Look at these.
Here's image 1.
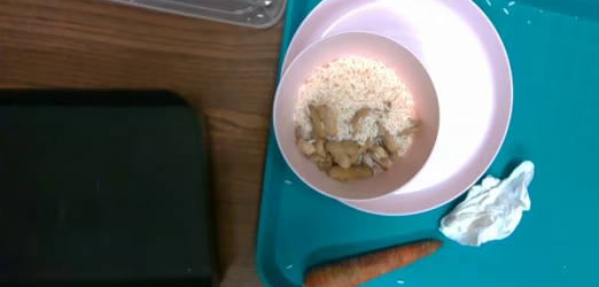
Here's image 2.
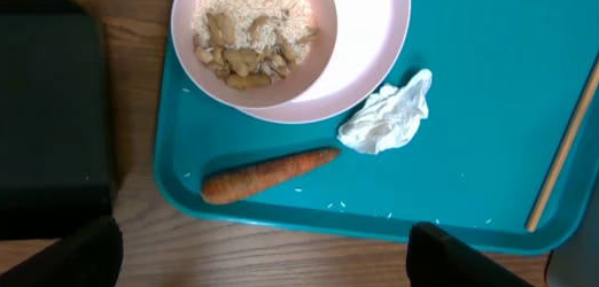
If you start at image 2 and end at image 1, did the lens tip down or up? Up.
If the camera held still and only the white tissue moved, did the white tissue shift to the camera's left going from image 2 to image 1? No.
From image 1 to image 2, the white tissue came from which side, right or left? Right.
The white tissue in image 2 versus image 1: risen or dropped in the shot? Risen.
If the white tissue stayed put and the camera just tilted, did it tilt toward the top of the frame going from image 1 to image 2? No.
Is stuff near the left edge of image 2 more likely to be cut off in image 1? No.
